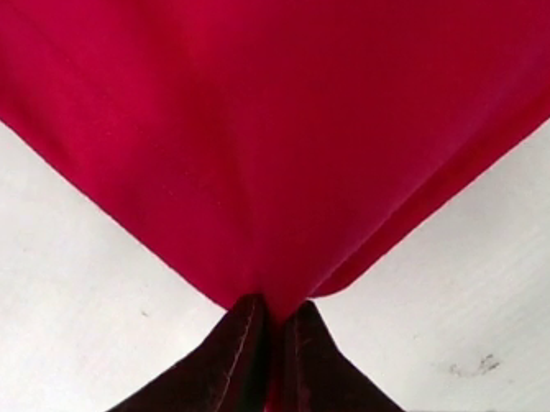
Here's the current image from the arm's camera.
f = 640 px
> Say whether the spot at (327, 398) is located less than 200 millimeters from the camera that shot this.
Yep.
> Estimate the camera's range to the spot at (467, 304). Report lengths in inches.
8.1 inches.
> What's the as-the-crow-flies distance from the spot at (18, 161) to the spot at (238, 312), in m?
0.105 meters.
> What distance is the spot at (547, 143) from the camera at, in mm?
174 millimeters.
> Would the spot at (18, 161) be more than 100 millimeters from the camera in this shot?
Yep.
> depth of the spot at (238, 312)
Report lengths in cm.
13.0 centimeters.
